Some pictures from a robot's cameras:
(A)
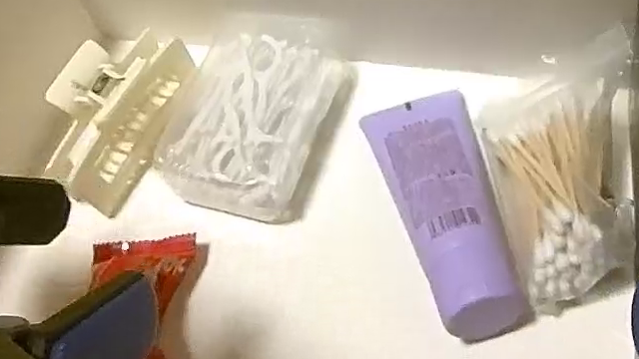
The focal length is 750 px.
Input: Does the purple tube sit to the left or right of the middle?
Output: Right.
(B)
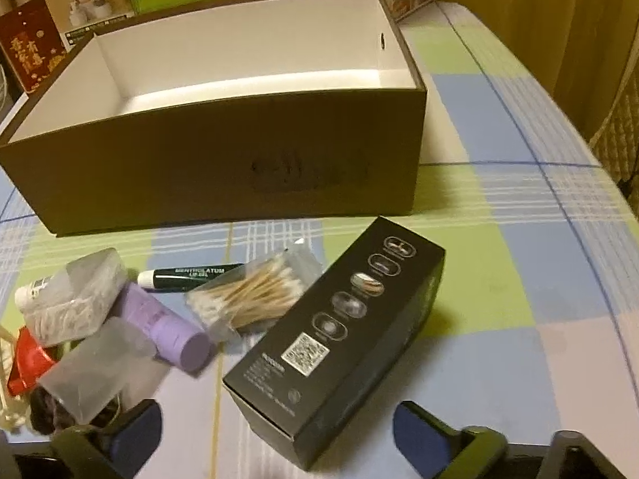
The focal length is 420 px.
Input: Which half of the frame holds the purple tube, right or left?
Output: Left.
